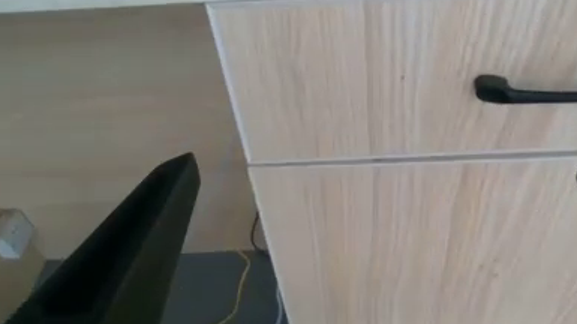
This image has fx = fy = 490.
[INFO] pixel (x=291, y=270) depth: 508 millimeters
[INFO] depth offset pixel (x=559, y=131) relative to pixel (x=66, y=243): -985 millimeters
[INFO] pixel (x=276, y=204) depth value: 427 millimeters
